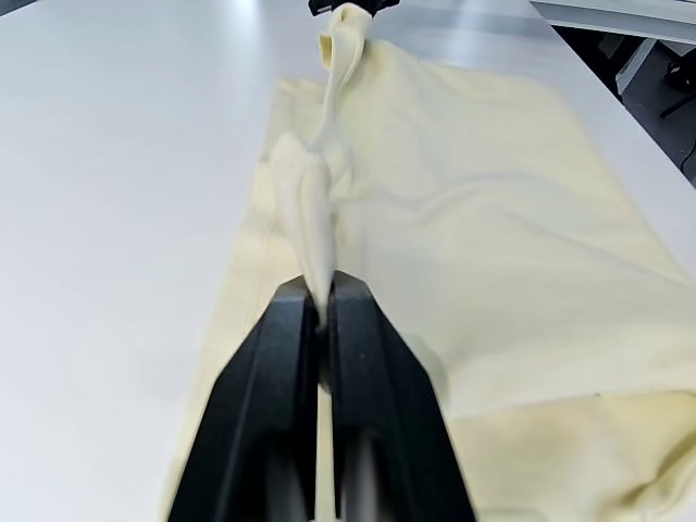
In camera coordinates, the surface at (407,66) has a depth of 12.2in.
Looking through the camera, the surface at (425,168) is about 8.6in away.
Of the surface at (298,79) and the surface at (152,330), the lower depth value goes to the surface at (152,330).
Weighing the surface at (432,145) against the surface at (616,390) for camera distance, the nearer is the surface at (616,390).
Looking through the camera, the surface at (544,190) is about 8.4in away.
